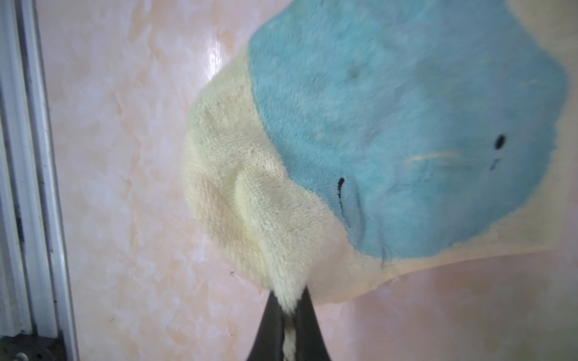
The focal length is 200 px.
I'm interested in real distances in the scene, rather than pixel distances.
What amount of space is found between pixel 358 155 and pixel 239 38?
4.55 inches

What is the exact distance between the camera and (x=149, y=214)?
6.88 inches

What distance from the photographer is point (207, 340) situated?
0.184m

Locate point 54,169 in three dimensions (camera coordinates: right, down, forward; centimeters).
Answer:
(-20.8, -1.0, 18.0)

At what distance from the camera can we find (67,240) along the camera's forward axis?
18.9cm

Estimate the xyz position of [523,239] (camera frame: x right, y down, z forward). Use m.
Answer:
(0.161, 0.038, 0.138)

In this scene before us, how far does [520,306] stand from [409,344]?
3.32 inches

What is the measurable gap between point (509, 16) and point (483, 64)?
2.9 cm

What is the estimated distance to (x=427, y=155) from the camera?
119 millimetres

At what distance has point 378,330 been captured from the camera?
164 mm

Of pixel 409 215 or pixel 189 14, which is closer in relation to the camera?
pixel 409 215

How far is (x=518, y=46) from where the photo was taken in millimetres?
110

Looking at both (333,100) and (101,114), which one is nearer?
(333,100)

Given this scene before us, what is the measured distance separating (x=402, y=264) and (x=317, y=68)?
13.8 cm

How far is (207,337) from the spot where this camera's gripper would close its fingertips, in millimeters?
141

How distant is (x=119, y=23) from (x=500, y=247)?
0.321m

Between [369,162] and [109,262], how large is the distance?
0.776 feet

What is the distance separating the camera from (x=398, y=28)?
0.365 ft

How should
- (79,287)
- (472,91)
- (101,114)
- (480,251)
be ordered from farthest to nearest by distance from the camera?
(79,287)
(101,114)
(480,251)
(472,91)

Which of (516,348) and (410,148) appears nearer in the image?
(410,148)

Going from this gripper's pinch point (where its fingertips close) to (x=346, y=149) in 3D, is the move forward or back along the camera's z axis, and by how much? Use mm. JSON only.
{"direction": "forward", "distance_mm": 27}

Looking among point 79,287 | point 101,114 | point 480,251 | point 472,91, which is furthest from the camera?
point 79,287

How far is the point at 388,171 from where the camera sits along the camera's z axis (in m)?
0.123

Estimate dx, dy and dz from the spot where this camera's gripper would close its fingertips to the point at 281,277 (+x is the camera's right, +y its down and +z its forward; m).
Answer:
(-0.001, -0.014, -0.012)

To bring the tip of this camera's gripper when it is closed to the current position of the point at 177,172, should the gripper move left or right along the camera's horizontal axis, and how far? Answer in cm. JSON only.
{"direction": "left", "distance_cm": 9.0}

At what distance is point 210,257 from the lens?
173 mm

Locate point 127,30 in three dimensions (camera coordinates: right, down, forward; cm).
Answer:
(-12.4, -10.9, 15.7)
